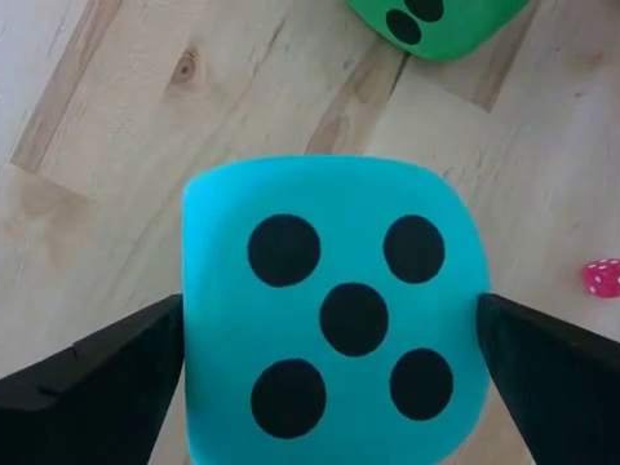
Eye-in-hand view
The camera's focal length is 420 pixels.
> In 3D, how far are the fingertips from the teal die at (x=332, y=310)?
Looks like 11 millimeters.
